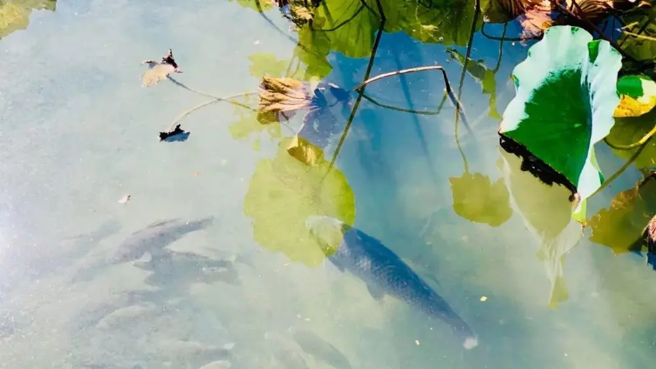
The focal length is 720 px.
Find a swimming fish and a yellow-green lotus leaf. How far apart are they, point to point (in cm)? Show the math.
Swimming fish: at (382, 272), depth ≈ 144.8 cm
Yellow-green lotus leaf: at (295, 203), depth ≈ 154.8 cm
Offset across the image ≈ 22.7 cm
Depth offset = 154.8 − 144.8 = 10.0 cm
Straight-line distance = √(offset across the image² + depth offset²) = √(22.7² + 10.0²) = 24.8 cm
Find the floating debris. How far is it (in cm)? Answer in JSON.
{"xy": [159, 69], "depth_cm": 172.3}
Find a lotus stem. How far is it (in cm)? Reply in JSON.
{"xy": [422, 69], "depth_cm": 166.1}
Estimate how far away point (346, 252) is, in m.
1.477
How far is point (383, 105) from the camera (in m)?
1.657
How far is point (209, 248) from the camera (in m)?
1.507
